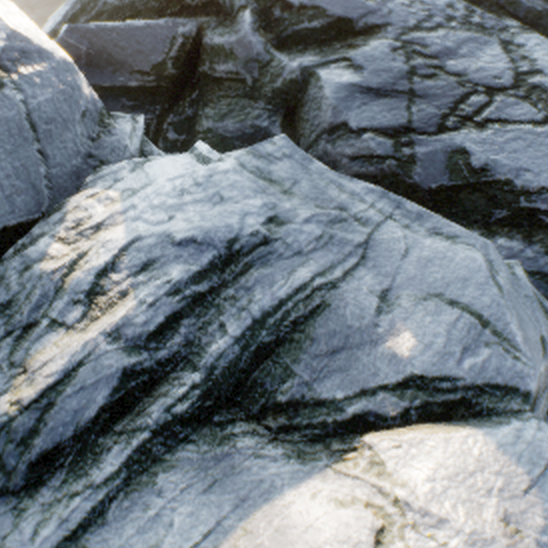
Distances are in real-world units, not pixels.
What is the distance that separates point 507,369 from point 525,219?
4.13m

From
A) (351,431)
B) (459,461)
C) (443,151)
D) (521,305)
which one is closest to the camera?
(459,461)

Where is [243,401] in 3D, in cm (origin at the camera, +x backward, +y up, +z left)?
(-565, -100, 29)

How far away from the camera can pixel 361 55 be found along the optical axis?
10320mm

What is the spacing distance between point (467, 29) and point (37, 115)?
299 inches

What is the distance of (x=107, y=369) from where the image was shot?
17.6 feet

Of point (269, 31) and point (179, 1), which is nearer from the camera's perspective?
point (269, 31)

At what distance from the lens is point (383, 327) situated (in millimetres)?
6098

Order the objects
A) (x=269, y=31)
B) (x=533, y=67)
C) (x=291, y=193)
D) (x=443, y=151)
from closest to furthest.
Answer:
(x=291, y=193)
(x=443, y=151)
(x=533, y=67)
(x=269, y=31)

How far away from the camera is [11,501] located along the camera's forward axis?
4981mm

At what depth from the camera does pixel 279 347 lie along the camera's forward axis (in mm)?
5984

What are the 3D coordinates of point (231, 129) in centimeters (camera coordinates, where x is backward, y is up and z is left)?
(-1130, 264, 79)

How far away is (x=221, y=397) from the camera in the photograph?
221 inches

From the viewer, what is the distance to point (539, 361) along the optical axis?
6.01m

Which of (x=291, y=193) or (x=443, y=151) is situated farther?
(x=443, y=151)

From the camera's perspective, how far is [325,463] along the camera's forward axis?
519 cm

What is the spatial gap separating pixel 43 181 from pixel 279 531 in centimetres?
465

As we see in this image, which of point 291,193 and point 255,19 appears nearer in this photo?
point 291,193

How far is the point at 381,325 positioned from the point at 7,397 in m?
3.28

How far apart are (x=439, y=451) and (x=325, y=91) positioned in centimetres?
627

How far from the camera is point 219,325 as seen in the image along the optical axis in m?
5.90

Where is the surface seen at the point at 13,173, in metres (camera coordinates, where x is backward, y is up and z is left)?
(-6.86, 1.13, 2.95)

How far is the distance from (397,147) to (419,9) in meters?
3.63
